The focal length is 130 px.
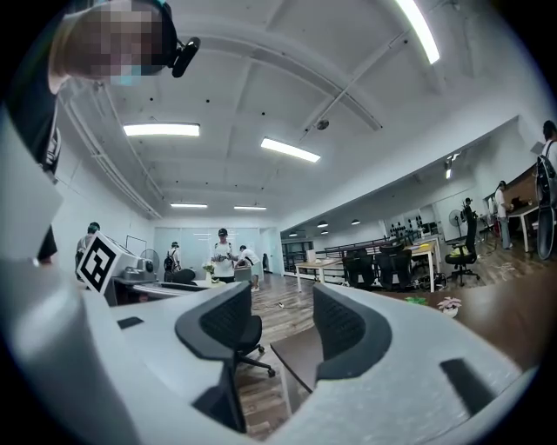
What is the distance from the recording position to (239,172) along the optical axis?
4.128 metres

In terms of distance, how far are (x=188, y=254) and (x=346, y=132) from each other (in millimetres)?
6441

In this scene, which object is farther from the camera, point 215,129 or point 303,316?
point 215,129

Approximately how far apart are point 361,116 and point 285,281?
5.417 metres

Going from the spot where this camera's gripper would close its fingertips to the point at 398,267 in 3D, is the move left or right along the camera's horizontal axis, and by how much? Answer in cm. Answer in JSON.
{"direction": "right", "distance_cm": 171.8}

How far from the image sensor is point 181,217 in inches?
182.67

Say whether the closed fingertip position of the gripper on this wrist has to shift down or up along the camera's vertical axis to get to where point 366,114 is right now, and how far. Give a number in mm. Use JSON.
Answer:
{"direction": "up", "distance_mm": 2168}

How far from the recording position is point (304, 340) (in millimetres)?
388

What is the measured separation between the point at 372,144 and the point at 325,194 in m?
1.994

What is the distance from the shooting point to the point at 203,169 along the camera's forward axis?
364.1 centimetres

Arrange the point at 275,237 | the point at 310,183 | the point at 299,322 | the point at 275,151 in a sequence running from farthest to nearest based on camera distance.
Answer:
the point at 275,237, the point at 310,183, the point at 275,151, the point at 299,322

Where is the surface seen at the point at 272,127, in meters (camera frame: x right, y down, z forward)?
(-0.147, -2.074, 2.613)

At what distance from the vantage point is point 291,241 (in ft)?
19.563

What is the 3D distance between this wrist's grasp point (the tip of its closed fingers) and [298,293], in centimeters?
362.4

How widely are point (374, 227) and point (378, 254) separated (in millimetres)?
3380

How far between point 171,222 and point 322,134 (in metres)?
6.040

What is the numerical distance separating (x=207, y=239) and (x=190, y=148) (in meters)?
3.449

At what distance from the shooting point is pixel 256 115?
2.261m

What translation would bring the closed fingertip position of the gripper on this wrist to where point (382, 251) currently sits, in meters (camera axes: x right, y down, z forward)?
(1.445, 0.402, 1.427)

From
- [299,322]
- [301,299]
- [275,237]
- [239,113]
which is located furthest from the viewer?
[275,237]

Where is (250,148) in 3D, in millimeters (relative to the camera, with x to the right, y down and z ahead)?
(-768, -1871, 3176)

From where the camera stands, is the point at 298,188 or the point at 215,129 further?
the point at 298,188

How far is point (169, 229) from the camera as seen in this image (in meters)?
4.312

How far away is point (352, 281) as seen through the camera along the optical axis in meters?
2.118

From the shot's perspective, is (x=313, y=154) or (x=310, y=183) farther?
(x=310, y=183)

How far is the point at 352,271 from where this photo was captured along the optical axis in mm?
2100

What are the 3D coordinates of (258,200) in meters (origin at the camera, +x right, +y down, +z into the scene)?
(-1.028, -0.906, 6.242)
